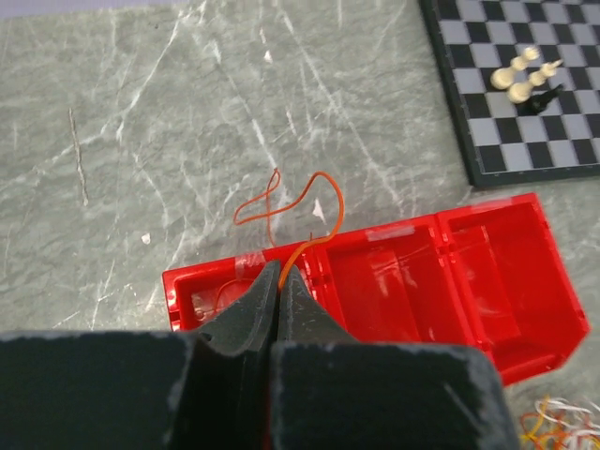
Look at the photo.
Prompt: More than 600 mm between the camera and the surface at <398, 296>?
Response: No

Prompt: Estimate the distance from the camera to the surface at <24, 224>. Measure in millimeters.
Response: 338 mm

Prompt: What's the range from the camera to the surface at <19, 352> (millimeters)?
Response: 33 mm

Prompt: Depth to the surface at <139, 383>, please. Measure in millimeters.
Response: 31 mm

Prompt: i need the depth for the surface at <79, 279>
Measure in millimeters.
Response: 336 mm

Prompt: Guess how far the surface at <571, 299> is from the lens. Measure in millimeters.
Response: 343 mm

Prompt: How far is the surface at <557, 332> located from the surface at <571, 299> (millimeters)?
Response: 43 mm

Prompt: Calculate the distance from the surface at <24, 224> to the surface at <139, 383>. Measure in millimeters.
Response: 391 mm

